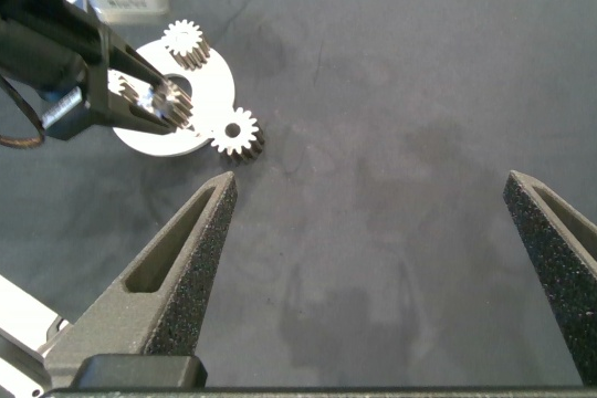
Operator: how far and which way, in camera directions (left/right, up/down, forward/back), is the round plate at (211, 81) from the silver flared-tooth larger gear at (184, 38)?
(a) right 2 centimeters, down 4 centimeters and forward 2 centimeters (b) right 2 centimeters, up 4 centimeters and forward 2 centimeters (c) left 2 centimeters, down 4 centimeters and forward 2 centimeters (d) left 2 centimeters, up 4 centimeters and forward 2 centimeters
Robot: (a)
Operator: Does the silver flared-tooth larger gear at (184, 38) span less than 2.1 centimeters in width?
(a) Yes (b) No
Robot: (b)
